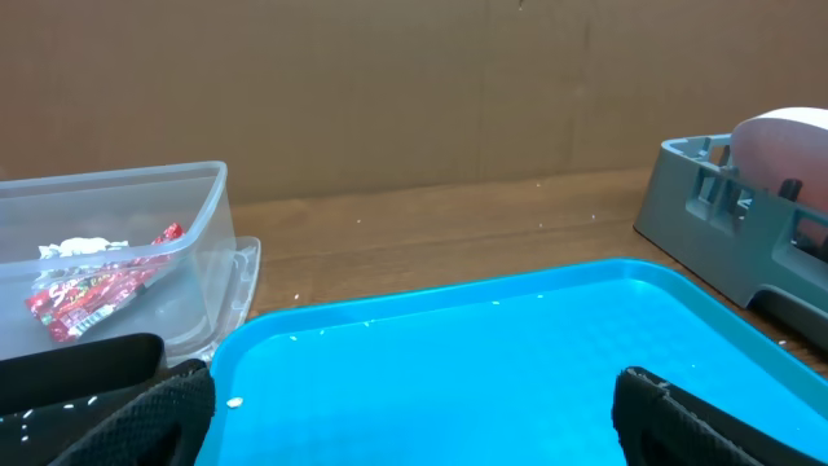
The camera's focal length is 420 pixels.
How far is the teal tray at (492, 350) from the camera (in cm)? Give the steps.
Actual span ≈ 42.2 cm
Edges: (212, 362), (801, 362)
Apparent span = 801 - 212 = 589 px
Depth = focal length × actual span / apparent span = 420 × 42.2 / 589 = 30.1 cm
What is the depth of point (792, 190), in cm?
34.3
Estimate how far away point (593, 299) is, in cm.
38.6
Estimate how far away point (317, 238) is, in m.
0.505
